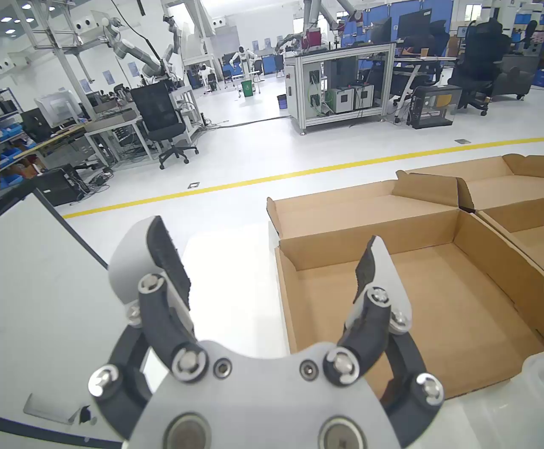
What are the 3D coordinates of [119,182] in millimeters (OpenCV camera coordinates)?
(-2024, -620, 2743)

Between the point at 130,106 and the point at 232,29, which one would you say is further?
the point at 232,29

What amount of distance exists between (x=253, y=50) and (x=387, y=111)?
14.364 ft

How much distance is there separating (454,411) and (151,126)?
3503mm

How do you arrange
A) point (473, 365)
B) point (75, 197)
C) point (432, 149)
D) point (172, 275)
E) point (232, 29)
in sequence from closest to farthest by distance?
point (172, 275) → point (473, 365) → point (432, 149) → point (75, 197) → point (232, 29)

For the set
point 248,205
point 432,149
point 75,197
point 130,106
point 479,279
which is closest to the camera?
point 479,279

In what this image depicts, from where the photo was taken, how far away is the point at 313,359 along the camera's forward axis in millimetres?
61

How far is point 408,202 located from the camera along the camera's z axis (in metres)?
0.41

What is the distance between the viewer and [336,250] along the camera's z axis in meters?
0.35

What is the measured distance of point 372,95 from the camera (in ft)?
8.85

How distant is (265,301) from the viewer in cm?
34.3

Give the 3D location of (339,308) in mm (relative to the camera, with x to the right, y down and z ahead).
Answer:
(110, 120, 299)

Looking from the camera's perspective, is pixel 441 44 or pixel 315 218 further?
pixel 441 44

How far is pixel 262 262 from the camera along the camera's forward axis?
1.350 feet

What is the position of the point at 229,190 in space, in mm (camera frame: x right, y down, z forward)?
(-365, -377, 2069)

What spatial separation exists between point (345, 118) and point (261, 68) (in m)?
4.25

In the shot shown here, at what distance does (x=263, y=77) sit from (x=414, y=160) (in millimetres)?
5549

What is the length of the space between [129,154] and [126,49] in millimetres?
1601

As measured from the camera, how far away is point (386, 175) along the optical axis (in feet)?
5.95

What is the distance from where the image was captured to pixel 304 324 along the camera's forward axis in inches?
10.37

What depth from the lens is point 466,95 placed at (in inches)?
100.31

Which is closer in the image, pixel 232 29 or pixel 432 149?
pixel 432 149

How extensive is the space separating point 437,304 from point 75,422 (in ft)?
2.02
